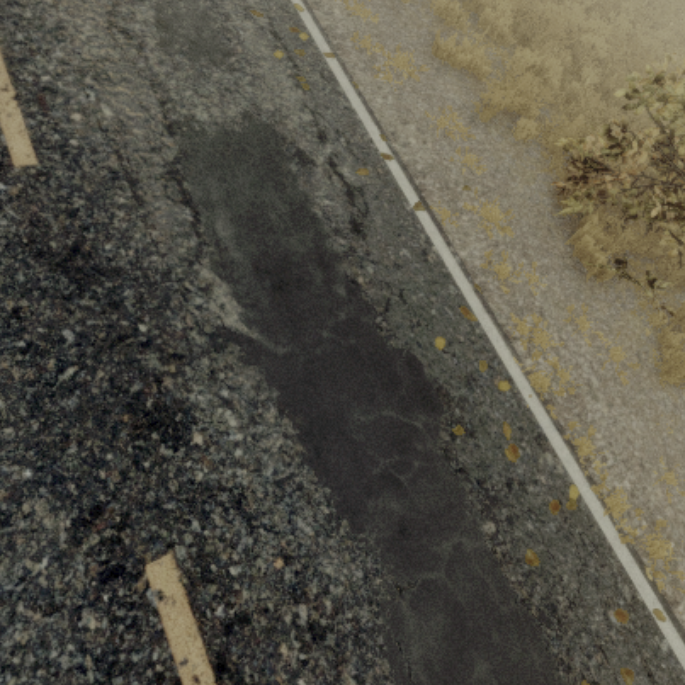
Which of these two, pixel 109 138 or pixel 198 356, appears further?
pixel 109 138

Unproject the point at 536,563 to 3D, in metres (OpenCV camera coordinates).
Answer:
(1.71, 1.90, 4.71)

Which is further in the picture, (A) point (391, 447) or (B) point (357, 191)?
(B) point (357, 191)

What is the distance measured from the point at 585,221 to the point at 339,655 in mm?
5850

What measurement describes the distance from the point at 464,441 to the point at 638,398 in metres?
2.60

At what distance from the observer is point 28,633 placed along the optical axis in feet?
12.1

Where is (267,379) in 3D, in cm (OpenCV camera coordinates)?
(-60, 29, 474)

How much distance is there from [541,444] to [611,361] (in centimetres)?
176

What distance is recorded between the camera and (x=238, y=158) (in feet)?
18.6

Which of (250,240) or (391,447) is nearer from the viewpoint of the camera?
(391,447)

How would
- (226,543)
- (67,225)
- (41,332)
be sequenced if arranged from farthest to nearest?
(67,225) → (41,332) → (226,543)

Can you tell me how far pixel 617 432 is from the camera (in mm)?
5832

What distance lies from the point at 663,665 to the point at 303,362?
4.13 metres

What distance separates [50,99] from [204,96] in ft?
4.69

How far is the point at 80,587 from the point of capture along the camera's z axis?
384cm

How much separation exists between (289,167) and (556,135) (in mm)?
4088

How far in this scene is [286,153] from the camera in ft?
19.4

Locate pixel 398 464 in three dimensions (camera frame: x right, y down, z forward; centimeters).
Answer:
(51, 103, 475)

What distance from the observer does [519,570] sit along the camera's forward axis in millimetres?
4665

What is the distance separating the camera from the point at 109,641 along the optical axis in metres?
3.76

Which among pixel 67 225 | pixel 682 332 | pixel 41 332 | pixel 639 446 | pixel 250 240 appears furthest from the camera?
pixel 682 332

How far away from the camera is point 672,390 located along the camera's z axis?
249 inches

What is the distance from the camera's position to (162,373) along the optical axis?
14.9ft
